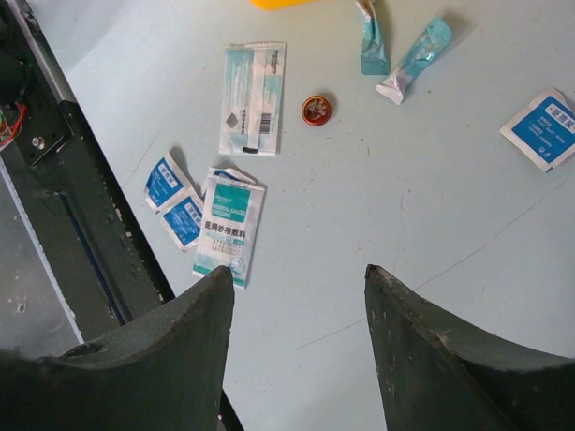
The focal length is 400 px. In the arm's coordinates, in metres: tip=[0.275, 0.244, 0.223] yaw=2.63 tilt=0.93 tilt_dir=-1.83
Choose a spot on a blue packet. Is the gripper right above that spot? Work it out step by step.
Blue packet: pixel (433, 41)
Spot straight below the gripper: (376, 246)
Offset right in the image ≈ 0.047 m
Offset up in the image ≈ 0.163 m
Image right, in the arm's axes = (cos(yaw), sin(yaw)) = (cos(2.63), sin(2.63)) = (-0.872, 0.490)
Image up, in the arm's axes = (-sin(yaw), cos(yaw)) = (-0.490, -0.872)
Move = offset right * image right + offset up * image up = 0.047 * (-0.872, 0.490) + 0.163 * (-0.490, -0.872) = (-0.121, -0.119) m
New position = tip + move = (0.275, 0.244) + (-0.121, -0.119) = (0.154, 0.125) m
Length of the move = sqrt((-0.121)^2 + (-0.119)^2) = 0.170 m
Lined up (within 0.02 m)? 0.170 >= 0.02, so no
